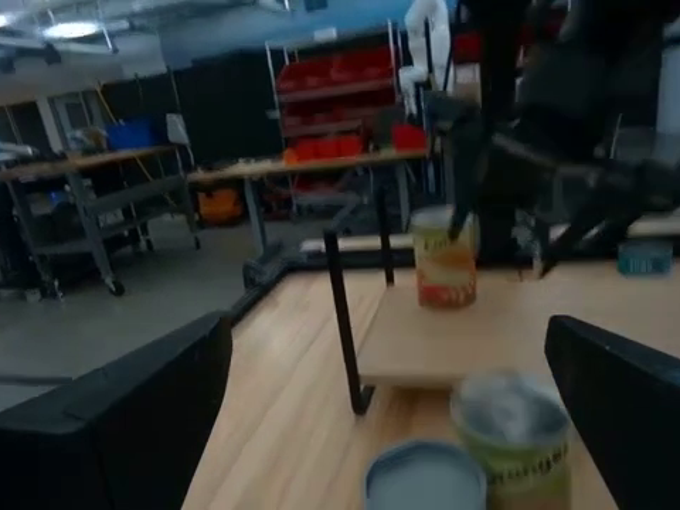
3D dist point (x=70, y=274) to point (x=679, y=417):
442 cm.
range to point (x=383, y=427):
40 cm.
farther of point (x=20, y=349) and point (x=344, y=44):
Point (x=344, y=44).
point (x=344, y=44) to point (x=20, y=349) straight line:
311 cm.
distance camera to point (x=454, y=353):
41 cm.
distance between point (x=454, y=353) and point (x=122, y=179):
400 cm.
